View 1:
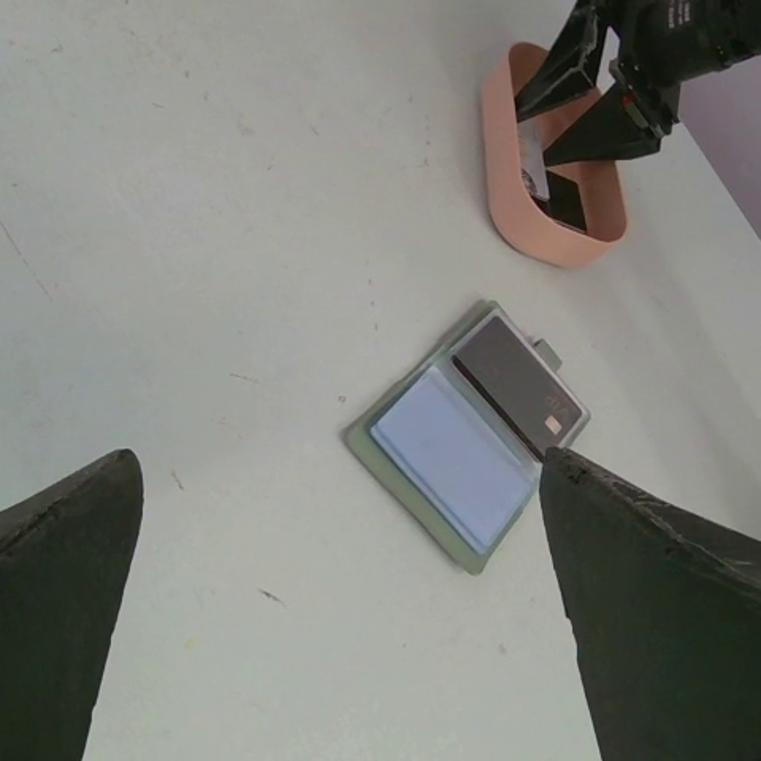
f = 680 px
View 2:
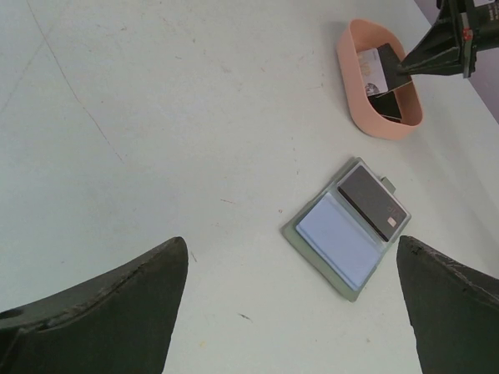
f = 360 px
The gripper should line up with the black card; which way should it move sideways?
Right.
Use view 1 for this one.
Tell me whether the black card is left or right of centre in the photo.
Right.
